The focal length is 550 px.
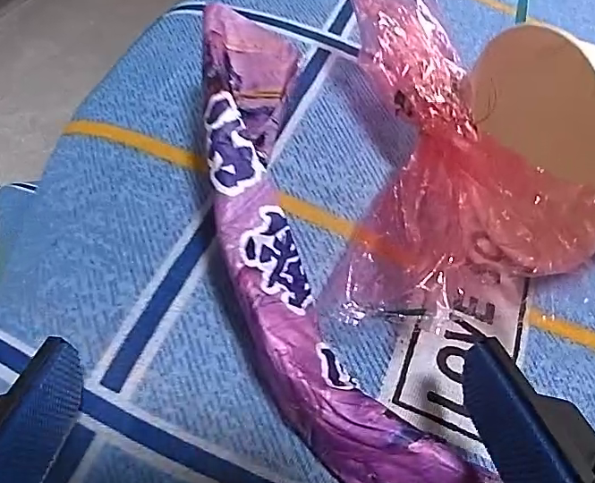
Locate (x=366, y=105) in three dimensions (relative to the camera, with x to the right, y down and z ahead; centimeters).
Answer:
(2.5, -4.8, 19.3)

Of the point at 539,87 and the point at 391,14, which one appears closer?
the point at 539,87

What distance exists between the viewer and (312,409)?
0.112 m

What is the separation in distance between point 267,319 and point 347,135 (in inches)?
3.40

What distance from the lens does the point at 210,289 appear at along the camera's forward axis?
0.470 ft

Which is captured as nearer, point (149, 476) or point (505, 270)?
point (149, 476)

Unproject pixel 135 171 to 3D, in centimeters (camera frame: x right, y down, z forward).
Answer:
(-4.9, -2.1, 16.3)

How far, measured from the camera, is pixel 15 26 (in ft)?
3.906

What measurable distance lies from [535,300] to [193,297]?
103 mm

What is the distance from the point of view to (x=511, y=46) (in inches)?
5.71

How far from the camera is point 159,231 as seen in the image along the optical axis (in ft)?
0.497

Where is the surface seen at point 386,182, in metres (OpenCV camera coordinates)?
(0.029, -0.019, 0.176)

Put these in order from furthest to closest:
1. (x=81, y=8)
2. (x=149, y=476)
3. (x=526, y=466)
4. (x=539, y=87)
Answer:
(x=81, y=8) > (x=539, y=87) > (x=149, y=476) > (x=526, y=466)

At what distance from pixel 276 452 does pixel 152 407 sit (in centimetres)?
3.1

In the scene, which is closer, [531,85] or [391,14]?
[531,85]

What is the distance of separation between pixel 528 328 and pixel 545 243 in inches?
1.27

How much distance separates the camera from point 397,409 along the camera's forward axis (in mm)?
133

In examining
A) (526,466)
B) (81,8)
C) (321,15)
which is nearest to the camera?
(526,466)

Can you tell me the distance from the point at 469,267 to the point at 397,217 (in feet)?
0.080

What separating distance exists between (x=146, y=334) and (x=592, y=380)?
0.418ft

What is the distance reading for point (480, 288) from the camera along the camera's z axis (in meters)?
0.161

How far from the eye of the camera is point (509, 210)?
136 mm

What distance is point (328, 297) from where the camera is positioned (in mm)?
149
